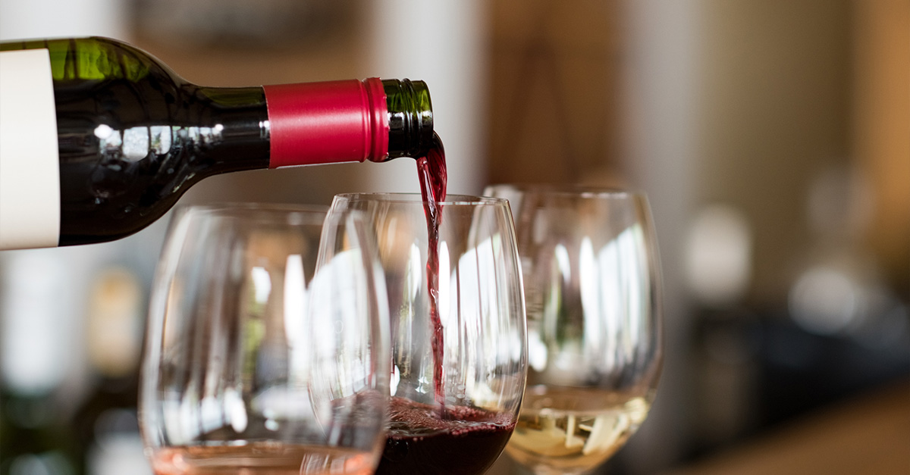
camera depth of the bottle mouth (centimetres): 51.6
d(the wine glass rim near <420, 200>, point <221, 329>) (centimetres): 8.6
point-to-point distance the bottle mouth near <409, 117>–the pouring red wine stream near <433, 220> (centimetres): 3.8
point <474, 333> z distance from camera (centimetres): 52.0
